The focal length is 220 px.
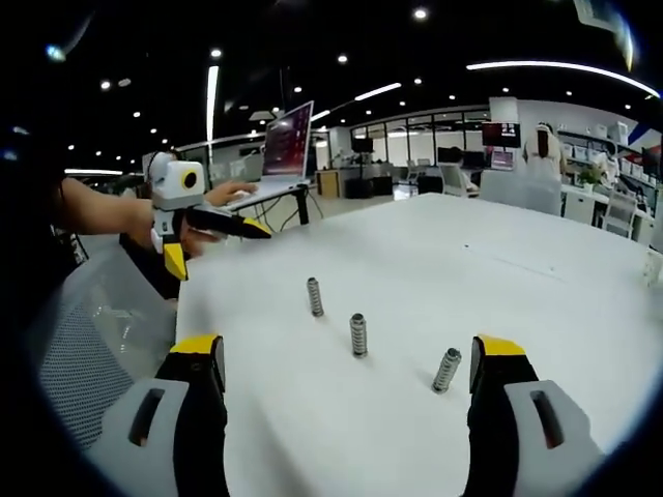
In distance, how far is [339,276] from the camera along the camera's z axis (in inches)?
15.94

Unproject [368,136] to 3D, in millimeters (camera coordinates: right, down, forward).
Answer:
(797, -3041, 5560)

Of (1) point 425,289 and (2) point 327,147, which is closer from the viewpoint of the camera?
(1) point 425,289

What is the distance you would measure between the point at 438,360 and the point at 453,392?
4.6cm

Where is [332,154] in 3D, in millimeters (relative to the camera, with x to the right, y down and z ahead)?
(-203, -2463, 5625)

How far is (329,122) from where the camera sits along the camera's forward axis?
5.452 metres

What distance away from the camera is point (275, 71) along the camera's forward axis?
2.861 meters

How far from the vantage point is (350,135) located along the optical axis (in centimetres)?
557.0

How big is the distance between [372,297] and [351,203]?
4274 millimetres

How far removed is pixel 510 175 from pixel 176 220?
49.14 inches

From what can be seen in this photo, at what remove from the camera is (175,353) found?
2.74 inches

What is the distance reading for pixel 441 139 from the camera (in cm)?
476.2

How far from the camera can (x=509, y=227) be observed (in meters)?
0.553

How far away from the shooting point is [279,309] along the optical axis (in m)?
0.326

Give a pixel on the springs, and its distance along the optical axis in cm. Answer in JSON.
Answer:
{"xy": [313, 296], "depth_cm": 29.8}

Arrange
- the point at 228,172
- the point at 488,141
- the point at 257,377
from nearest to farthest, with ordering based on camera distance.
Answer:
the point at 257,377 < the point at 488,141 < the point at 228,172

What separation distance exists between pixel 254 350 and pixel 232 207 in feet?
1.213

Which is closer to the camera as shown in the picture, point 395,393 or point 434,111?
point 395,393
